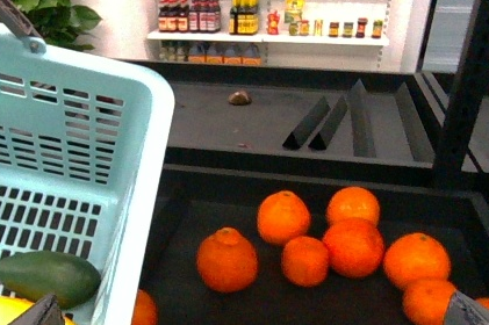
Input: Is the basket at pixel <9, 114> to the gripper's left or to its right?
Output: left
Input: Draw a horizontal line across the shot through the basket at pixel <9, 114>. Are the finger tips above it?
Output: no
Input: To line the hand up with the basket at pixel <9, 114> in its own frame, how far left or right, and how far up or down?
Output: 0.204 m left and 0.084 m down
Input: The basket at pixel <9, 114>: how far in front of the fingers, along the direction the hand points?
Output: 0.363 m
